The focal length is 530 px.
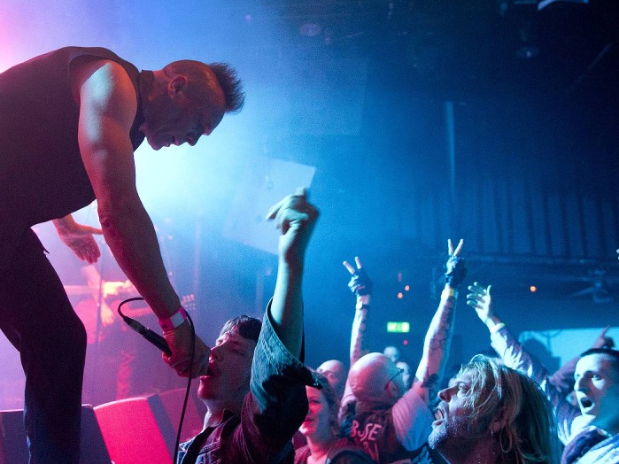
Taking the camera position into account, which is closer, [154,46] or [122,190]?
[122,190]

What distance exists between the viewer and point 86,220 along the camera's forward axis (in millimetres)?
6409

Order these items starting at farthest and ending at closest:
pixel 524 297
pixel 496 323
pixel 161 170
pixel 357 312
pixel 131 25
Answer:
pixel 524 297, pixel 161 170, pixel 131 25, pixel 357 312, pixel 496 323

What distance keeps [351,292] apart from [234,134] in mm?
3222

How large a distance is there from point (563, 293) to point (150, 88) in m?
11.6

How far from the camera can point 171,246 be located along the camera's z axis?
7.86 metres

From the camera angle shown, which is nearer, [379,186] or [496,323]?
[496,323]

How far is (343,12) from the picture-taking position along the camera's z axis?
6.38 meters

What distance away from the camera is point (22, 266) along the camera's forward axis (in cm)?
156

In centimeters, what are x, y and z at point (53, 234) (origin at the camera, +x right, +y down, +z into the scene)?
(-439, 4, 889)

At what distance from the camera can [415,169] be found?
9.67 m

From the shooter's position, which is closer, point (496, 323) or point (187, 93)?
point (187, 93)

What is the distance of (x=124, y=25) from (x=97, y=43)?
458 mm

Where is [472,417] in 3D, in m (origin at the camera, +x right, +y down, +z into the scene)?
(0.53, 0.60, 1.76)

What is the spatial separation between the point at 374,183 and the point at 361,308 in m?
5.36

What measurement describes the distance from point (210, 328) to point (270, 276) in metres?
1.22

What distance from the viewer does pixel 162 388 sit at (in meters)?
6.84

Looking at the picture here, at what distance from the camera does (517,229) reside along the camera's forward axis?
399 inches

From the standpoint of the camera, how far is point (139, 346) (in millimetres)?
7262

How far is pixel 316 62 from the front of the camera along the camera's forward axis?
7063 mm

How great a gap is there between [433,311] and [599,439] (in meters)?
7.54

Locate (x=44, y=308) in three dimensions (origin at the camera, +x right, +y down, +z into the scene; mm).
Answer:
(-815, 235, 1585)

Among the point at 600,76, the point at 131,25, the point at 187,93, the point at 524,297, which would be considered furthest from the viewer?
the point at 524,297
